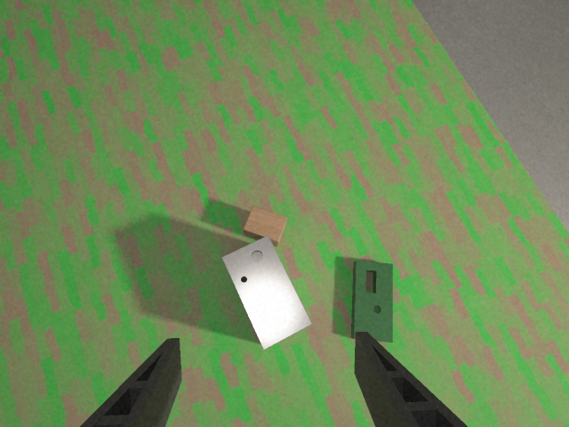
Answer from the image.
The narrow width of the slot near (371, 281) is 1.2 cm.
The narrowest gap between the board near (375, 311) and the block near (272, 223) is 9.1 cm.
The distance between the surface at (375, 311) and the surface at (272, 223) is 15.2 cm.
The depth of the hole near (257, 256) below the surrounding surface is 0.7 cm.
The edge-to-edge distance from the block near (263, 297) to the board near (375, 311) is 5.3 cm.
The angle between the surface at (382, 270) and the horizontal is 0°.
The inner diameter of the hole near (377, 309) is 0.9 cm.
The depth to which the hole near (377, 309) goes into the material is 0.3 cm.
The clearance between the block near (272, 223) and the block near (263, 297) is 0.6 cm.
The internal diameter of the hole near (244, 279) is 0.6 cm.
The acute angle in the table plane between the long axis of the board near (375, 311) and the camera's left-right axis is 85°.
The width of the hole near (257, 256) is 1.1 cm.
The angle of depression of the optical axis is 73°.
